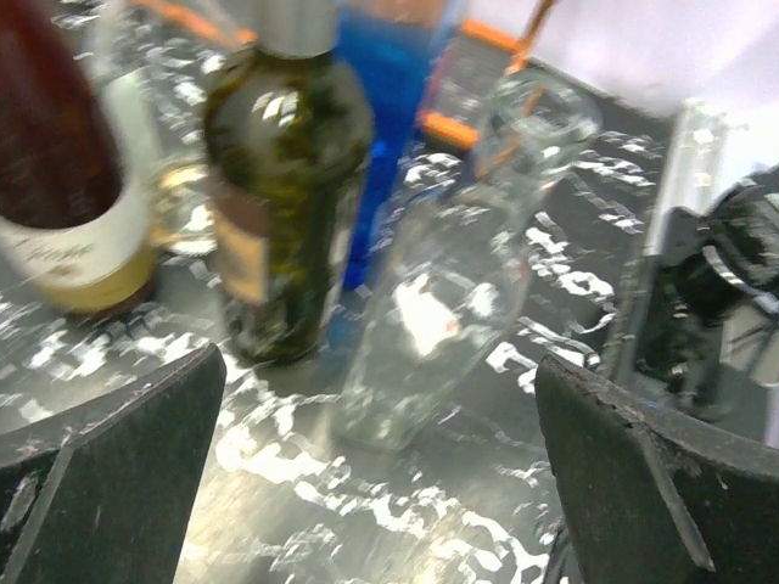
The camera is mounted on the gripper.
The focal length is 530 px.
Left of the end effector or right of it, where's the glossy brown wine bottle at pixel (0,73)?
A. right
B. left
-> B
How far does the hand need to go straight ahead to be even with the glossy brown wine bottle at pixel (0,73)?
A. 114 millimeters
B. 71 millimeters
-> A
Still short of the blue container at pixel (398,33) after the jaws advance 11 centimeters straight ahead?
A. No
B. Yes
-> B
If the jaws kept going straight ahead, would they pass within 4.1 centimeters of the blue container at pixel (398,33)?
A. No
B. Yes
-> B
